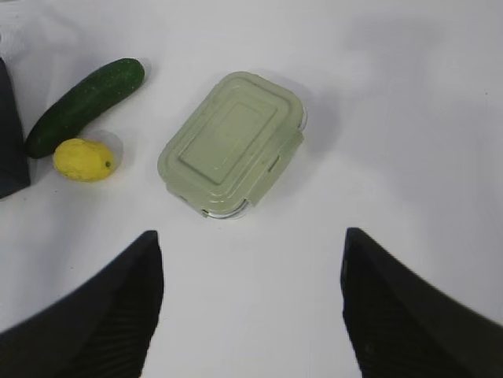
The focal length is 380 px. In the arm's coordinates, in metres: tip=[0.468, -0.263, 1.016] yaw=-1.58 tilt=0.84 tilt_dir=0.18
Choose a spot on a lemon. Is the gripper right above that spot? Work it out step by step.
Lemon: pixel (81, 159)
Spot straight below the gripper: (300, 307)
Offset right in the image: about -0.220 m
Offset up in the image: about 0.152 m
Image right, in the arm's axes = (cos(yaw), sin(yaw)) = (cos(-1.58), sin(-1.58)) = (-0.009, -1.000)
Image up, in the arm's axes = (-sin(yaw), cos(yaw)) = (1.000, -0.009)
Move = offset right * image right + offset up * image up = -0.220 * (-0.009, -1.000) + 0.152 * (1.000, -0.009) = (0.154, 0.219) m
Goal = tip + move = (0.468, -0.263) + (0.154, 0.219) = (0.622, -0.044) m
Distance to move = sqrt(0.154^2 + 0.219^2) = 0.268 m
Lined up (within 0.02 m)? 0.268 >= 0.02, so no
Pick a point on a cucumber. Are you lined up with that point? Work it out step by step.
Cucumber: pixel (118, 79)
Spot straight below the gripper: (300, 307)
Offset right in the image: about -0.199 m
Offset up in the image: about 0.261 m
Image right, in the arm's axes = (cos(yaw), sin(yaw)) = (cos(-1.58), sin(-1.58)) = (-0.009, -1.000)
Image up, in the arm's axes = (-sin(yaw), cos(yaw)) = (1.000, -0.009)
Move = offset right * image right + offset up * image up = -0.199 * (-0.009, -1.000) + 0.261 * (1.000, -0.009) = (0.263, 0.197) m
Goal = tip + move = (0.468, -0.263) + (0.263, 0.197) = (0.731, -0.066) m
Distance to move = sqrt(0.263^2 + 0.197^2) = 0.329 m
Lined up (within 0.02 m)? 0.329 >= 0.02, so no
